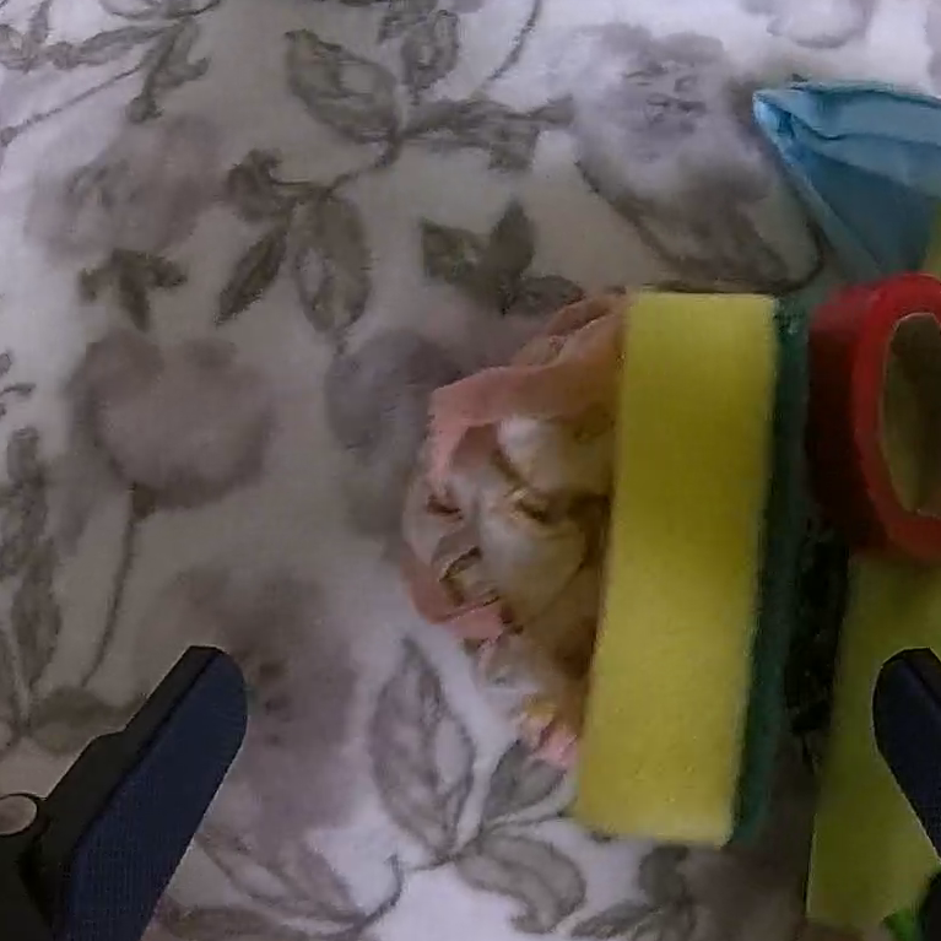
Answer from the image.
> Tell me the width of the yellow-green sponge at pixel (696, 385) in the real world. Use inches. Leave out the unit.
0.9
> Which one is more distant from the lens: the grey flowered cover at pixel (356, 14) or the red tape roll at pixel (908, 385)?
grey flowered cover
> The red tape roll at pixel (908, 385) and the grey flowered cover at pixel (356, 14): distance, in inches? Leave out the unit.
7.7
